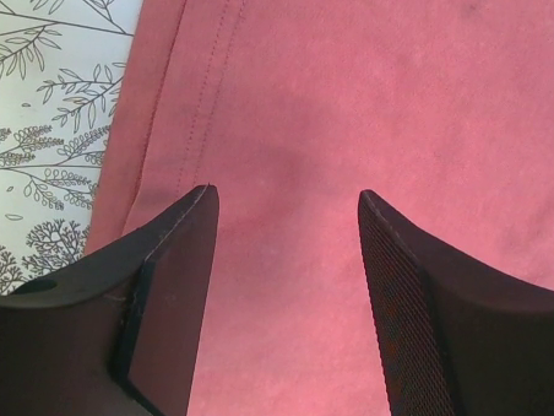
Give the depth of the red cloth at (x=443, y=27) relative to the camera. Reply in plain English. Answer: Looking through the camera, the red cloth is about 186mm away.
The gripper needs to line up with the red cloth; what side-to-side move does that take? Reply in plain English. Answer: Seen from the wrist camera, the red cloth is offset from the fingertips by 61mm to the right.
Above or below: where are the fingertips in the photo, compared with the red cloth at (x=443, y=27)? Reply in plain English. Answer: The fingertips appear below the red cloth at (x=443, y=27) in the photo.
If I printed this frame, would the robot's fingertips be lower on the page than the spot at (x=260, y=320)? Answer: No.
